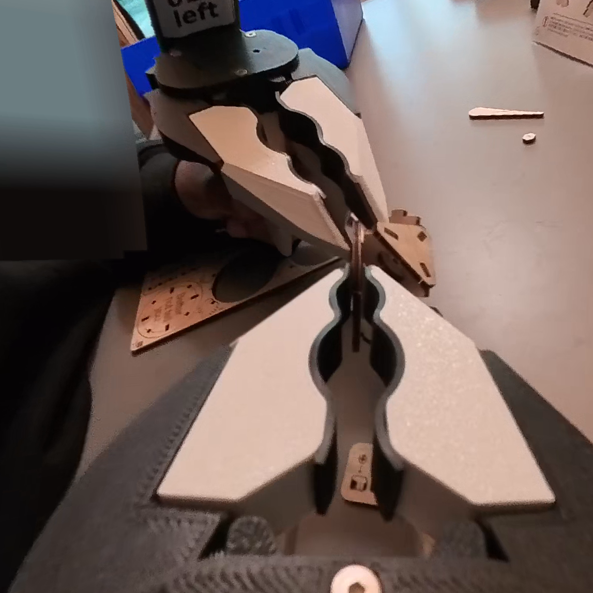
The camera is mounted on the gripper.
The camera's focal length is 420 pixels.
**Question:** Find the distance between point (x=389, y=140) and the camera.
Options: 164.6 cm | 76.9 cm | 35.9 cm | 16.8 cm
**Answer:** 35.9 cm

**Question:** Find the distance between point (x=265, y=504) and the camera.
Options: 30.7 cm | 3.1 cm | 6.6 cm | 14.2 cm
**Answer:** 6.6 cm

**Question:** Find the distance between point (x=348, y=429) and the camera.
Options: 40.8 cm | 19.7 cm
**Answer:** 19.7 cm

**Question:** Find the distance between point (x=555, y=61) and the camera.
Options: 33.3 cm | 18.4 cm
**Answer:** 33.3 cm

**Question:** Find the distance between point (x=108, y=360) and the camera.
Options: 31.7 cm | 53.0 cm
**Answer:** 31.7 cm

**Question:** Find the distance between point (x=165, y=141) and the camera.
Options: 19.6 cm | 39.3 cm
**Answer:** 19.6 cm

